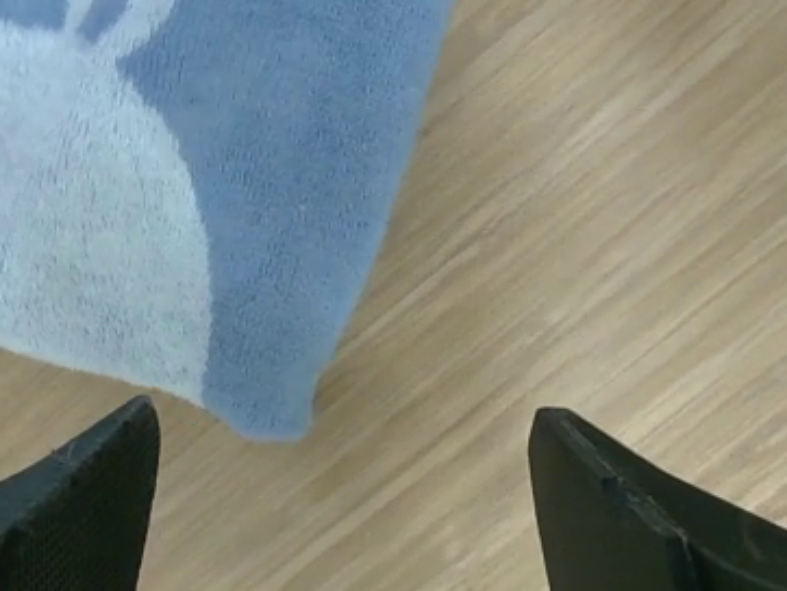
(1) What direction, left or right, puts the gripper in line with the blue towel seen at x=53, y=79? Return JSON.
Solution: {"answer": "left"}
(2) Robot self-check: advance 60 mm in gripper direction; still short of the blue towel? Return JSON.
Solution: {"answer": true}
